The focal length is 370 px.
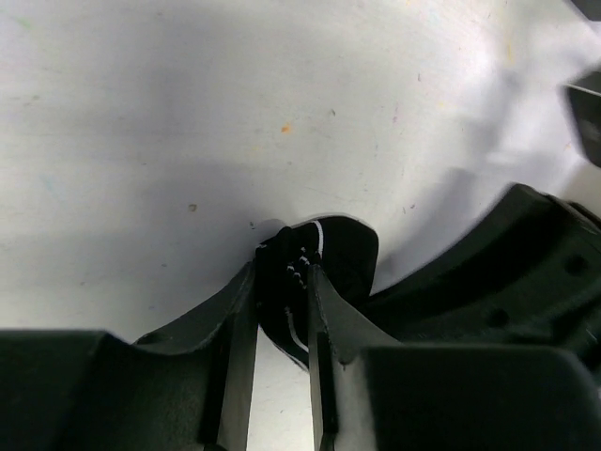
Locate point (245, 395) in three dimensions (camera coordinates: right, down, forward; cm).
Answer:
(-1.7, 5.3, 11.6)

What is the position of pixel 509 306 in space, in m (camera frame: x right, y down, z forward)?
(0.081, 0.030, 0.140)

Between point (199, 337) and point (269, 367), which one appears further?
point (269, 367)

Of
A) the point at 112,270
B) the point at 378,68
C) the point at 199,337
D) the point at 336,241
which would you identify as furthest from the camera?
the point at 336,241

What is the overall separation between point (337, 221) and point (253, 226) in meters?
0.043

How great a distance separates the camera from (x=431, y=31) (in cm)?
15.4

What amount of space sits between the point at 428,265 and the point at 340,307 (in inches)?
3.92

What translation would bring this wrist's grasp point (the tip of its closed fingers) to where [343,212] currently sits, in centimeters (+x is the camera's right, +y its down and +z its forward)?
(2.6, -2.5, 2.1)

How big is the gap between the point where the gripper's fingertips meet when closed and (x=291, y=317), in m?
0.020

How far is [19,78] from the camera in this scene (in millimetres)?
86

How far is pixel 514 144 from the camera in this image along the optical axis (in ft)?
0.777

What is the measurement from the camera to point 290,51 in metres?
0.122

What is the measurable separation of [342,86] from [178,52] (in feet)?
0.206

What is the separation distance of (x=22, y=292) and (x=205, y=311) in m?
0.058

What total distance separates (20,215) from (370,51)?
128 millimetres

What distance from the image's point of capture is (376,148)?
0.165m

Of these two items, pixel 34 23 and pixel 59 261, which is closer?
pixel 34 23

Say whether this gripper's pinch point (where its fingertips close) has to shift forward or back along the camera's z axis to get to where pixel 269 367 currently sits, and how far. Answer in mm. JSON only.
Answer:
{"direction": "forward", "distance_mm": 37}

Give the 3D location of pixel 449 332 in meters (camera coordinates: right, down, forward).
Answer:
(0.062, 0.043, 0.150)

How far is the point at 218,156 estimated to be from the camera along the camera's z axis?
0.404 ft

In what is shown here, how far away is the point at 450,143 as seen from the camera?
196 millimetres

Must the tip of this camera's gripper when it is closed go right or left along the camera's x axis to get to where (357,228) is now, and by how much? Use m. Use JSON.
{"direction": "right", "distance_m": 0.034}

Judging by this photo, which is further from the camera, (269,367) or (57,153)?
(269,367)

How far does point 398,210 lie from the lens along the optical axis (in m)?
0.195

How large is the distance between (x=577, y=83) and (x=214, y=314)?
15.4cm

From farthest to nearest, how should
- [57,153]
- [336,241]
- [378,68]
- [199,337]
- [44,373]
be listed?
[336,241] > [378,68] > [57,153] > [199,337] > [44,373]

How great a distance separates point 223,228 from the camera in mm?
136
